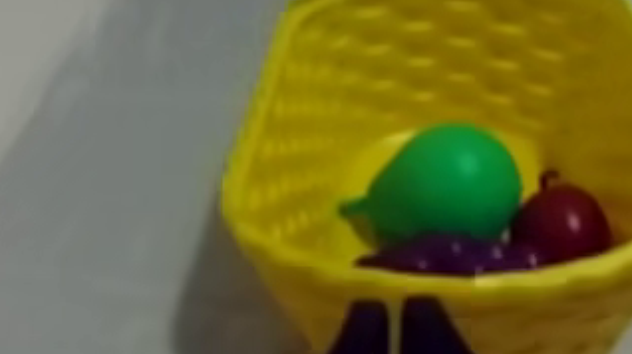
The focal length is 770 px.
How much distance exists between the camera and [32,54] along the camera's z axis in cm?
55.3

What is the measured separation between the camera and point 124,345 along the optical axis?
14.86 inches

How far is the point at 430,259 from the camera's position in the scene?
0.317 metres

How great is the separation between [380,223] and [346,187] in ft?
0.127

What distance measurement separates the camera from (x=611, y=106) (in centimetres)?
36.8

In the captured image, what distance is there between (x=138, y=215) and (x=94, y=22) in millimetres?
260

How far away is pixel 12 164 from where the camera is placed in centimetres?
50.8

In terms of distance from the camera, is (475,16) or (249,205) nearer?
(249,205)

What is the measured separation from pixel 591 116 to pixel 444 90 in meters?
0.092

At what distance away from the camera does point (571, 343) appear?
26.9 cm

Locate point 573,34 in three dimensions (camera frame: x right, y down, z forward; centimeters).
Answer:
(14.0, -7.7, 39.7)

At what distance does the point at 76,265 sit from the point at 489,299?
0.883 feet

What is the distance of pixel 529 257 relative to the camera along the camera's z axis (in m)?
0.334

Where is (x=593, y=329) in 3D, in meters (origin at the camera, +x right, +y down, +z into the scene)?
(0.101, 0.057, 0.266)

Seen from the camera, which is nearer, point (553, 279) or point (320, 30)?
point (553, 279)

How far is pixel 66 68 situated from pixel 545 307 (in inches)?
18.28

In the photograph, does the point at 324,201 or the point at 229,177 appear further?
the point at 324,201

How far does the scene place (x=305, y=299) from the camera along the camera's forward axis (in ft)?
0.885

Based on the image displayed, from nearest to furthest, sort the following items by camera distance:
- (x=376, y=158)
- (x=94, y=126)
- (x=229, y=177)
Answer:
1. (x=229, y=177)
2. (x=376, y=158)
3. (x=94, y=126)

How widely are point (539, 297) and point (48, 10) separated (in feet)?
1.533

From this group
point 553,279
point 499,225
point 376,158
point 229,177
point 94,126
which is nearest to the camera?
point 553,279

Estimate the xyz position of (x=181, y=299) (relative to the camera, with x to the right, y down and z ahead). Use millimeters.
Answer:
(-71, 64, 397)

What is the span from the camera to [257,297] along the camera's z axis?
39.2cm
